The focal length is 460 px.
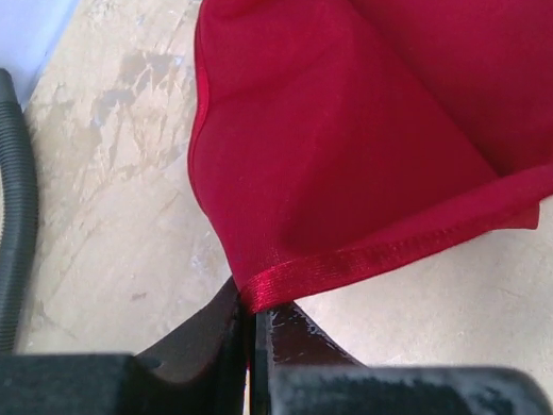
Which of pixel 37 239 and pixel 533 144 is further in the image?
pixel 37 239

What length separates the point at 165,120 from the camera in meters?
0.337

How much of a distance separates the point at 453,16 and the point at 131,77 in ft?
0.771

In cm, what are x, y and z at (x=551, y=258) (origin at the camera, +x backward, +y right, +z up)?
(-24.0, 14.6, -2.7)

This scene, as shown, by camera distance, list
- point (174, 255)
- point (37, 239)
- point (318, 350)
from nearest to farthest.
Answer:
point (318, 350)
point (174, 255)
point (37, 239)

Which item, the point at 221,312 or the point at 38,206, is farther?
the point at 38,206

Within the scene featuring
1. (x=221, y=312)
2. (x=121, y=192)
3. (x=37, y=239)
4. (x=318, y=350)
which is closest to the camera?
(x=318, y=350)

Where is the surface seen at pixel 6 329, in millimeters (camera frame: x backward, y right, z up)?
(-344, -202, -91)

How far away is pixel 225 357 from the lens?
0.263 feet

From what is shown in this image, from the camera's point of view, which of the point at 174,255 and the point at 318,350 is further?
the point at 174,255

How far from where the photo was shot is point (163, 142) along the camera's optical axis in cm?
33.6

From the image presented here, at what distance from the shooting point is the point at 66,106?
373mm

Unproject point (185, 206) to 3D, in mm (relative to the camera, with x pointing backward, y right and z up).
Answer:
(-323, -64, 1)

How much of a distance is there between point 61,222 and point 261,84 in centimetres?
21.1

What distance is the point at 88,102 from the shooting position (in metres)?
0.365

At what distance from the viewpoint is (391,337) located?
26.4 cm

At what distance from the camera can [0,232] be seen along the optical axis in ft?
1.261

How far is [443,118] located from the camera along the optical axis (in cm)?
21.7

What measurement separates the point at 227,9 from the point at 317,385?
273 millimetres

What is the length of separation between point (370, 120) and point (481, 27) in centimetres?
10.2

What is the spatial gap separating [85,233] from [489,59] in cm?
30.1

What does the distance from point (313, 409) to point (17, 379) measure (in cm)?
2.2

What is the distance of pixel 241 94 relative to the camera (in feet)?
0.837
